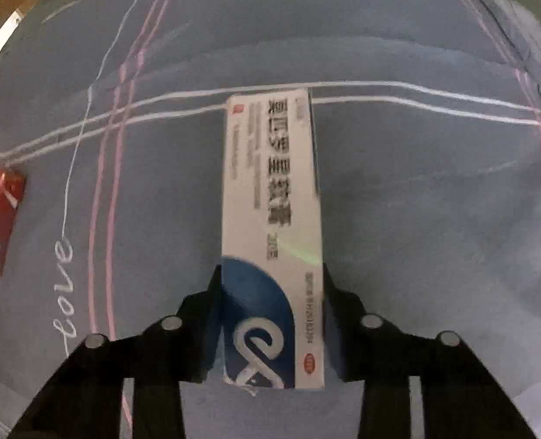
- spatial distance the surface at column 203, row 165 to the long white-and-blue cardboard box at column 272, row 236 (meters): 0.06
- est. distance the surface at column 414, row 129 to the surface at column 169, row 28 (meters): 0.20
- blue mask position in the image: Blue mask not visible
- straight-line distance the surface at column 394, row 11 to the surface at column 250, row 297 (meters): 0.24
